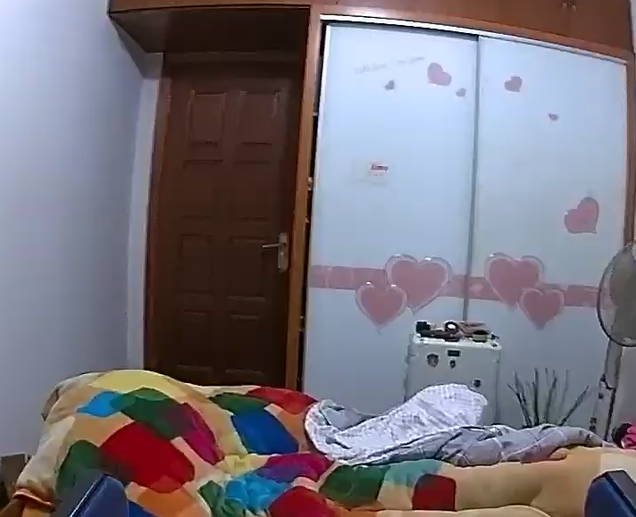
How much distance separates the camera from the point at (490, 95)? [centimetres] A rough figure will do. ~236 centimetres
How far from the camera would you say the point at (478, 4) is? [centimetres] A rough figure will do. ~233 centimetres
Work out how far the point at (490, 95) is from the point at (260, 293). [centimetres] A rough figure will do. ~159 centimetres
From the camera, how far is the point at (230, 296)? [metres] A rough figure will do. ~3.03 metres
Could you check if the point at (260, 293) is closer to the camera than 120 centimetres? No
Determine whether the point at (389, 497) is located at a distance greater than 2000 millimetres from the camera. No
